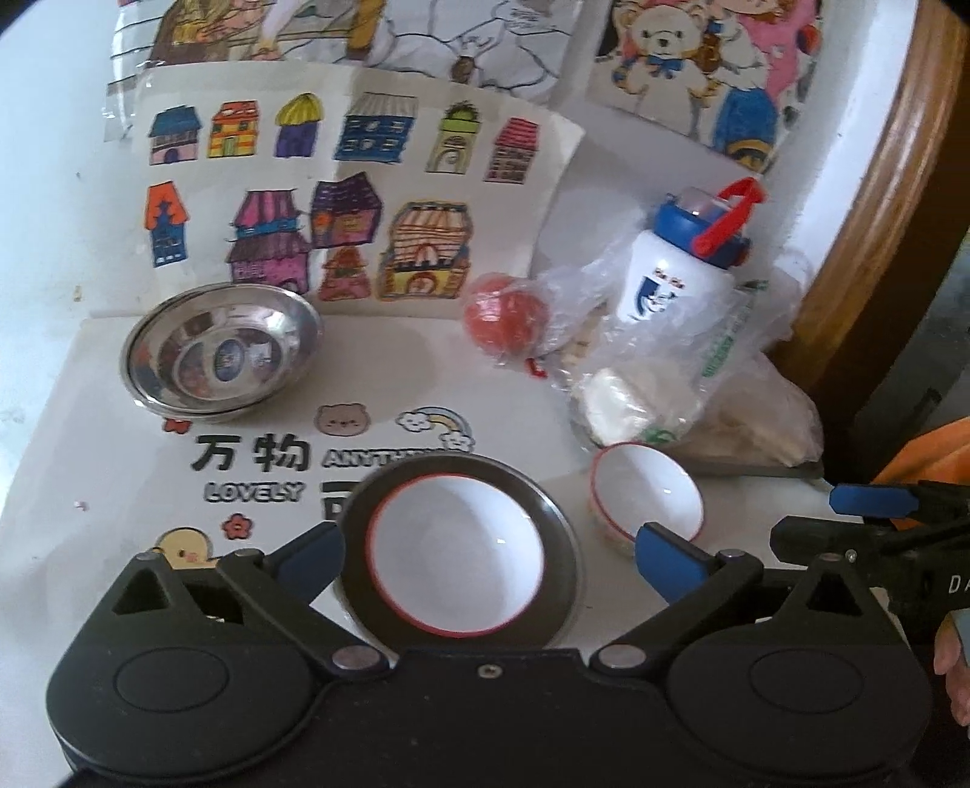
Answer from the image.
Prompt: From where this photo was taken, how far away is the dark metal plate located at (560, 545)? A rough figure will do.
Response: The z-distance from the camera to the dark metal plate located at (560, 545) is 23 centimetres.

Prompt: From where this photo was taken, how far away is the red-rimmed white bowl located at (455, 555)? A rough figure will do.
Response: The z-distance from the camera to the red-rimmed white bowl located at (455, 555) is 24 centimetres.

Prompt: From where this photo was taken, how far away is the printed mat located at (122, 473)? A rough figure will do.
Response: The z-distance from the camera to the printed mat located at (122, 473) is 23 centimetres.

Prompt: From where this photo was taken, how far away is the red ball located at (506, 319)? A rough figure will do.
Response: The z-distance from the camera to the red ball located at (506, 319) is 37 centimetres.

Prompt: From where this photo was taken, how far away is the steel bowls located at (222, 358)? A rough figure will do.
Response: The z-distance from the camera to the steel bowls located at (222, 358) is 31 centimetres.

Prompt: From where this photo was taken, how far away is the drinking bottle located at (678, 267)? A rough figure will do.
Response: The z-distance from the camera to the drinking bottle located at (678, 267) is 36 centimetres.

